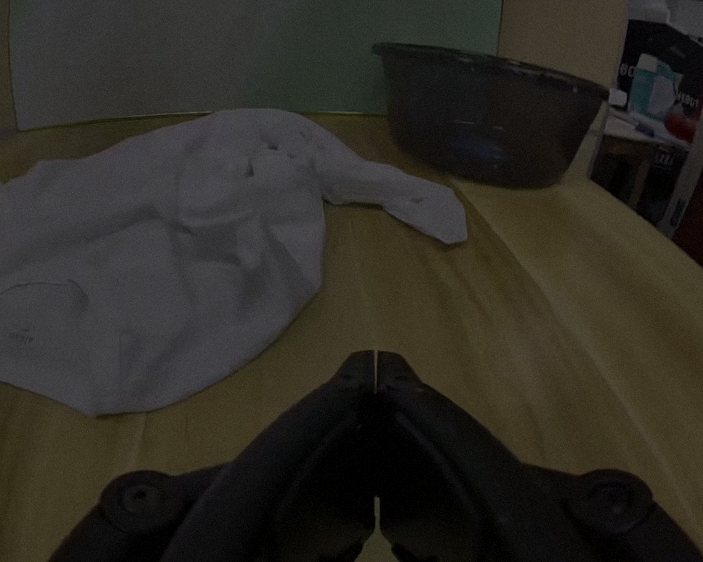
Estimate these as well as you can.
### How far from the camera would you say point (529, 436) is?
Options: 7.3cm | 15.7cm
15.7cm

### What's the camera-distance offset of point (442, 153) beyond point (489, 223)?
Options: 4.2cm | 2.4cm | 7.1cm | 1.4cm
7.1cm

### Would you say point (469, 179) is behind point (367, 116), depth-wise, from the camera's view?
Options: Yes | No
No

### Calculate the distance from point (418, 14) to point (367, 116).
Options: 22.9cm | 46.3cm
22.9cm

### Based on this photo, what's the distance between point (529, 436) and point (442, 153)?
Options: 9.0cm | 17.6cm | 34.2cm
34.2cm

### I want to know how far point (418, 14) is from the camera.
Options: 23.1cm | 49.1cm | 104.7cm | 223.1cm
49.1cm

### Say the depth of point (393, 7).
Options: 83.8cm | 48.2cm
48.2cm

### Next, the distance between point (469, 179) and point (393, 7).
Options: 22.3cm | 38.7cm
38.7cm

